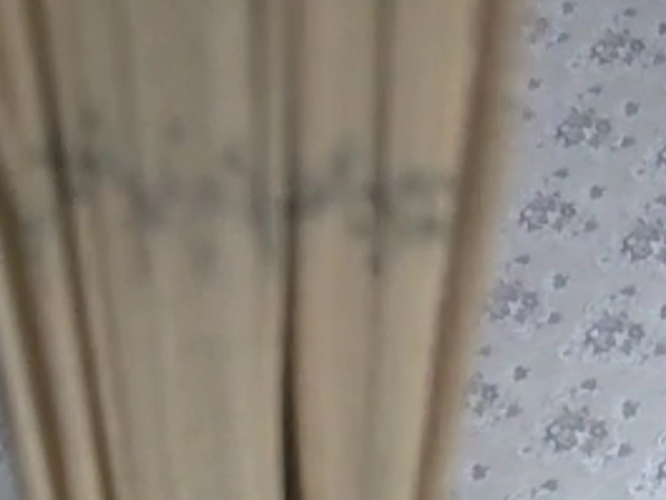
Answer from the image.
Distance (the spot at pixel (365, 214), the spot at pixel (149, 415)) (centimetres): 1.5
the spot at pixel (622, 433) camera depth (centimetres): 80.3
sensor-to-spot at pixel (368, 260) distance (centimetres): 5.1
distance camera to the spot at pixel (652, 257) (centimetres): 84.8
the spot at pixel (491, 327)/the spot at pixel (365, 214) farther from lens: spot at pixel (491, 327)
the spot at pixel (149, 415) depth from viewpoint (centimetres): 5.1
